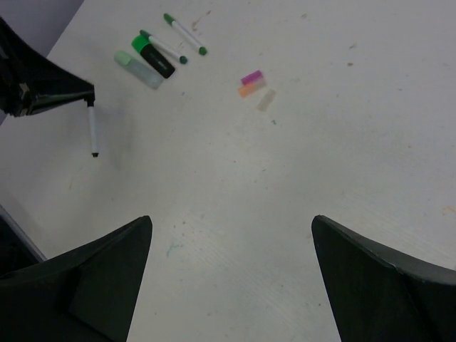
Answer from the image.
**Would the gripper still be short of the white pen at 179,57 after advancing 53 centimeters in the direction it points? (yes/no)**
No.

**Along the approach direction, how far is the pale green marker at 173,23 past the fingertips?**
42.5 centimeters.

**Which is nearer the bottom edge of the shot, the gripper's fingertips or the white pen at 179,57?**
The gripper's fingertips.

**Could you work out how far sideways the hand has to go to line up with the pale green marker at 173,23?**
Left by 10.3 centimeters.

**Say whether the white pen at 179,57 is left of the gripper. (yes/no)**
Yes.

